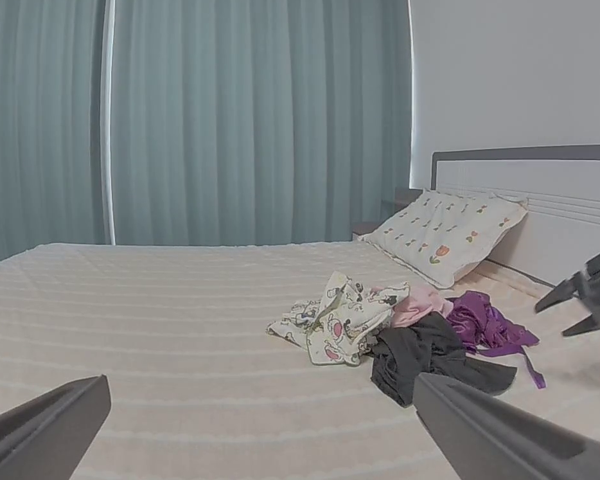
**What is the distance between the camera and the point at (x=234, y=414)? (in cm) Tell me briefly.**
The depth of the point at (x=234, y=414) is 47.5 centimetres.

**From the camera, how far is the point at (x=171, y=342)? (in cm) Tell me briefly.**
The depth of the point at (x=171, y=342) is 66.7 centimetres.

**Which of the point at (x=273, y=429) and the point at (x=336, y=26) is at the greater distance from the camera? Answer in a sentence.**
Of the point at (x=273, y=429) and the point at (x=336, y=26), the more remote from the camera is the point at (x=336, y=26).

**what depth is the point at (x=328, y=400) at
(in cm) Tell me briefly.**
The depth at the point at (x=328, y=400) is 52.1 centimetres.

